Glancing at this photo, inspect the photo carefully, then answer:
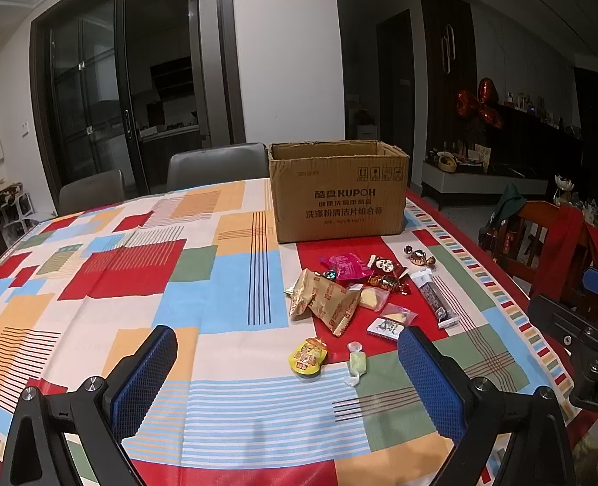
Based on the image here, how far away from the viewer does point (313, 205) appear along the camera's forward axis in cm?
43.6

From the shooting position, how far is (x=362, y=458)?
0.167 meters

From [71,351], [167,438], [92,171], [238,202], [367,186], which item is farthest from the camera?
[92,171]

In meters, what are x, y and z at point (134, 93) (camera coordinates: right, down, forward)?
(-2.238, -2.105, 2.760)

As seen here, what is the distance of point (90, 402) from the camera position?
0.162ft

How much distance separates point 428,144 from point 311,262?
8.266 feet

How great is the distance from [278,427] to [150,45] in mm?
4121

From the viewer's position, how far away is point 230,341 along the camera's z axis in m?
0.289

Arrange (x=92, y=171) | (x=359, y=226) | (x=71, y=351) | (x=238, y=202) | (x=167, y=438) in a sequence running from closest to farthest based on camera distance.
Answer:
1. (x=167, y=438)
2. (x=71, y=351)
3. (x=359, y=226)
4. (x=238, y=202)
5. (x=92, y=171)

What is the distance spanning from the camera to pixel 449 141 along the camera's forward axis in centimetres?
230.3

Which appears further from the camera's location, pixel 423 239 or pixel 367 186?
pixel 423 239

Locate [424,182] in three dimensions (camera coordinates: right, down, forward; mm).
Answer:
(1275, -614, 2464)

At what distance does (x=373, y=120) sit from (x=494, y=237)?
3.417 meters

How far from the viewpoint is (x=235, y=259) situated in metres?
0.439

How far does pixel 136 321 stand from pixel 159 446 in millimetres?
189

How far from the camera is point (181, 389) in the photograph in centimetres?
22.9

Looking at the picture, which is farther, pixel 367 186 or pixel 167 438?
pixel 367 186

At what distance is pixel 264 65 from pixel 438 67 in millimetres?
1817

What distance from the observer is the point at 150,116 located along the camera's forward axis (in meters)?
3.168

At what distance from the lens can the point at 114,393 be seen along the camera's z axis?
0.057 m

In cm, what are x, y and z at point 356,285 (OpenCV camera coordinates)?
(7.9, 5.8, 36.2)

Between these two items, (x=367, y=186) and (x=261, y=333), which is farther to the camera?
(x=367, y=186)

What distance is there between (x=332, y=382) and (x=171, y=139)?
362.8 centimetres
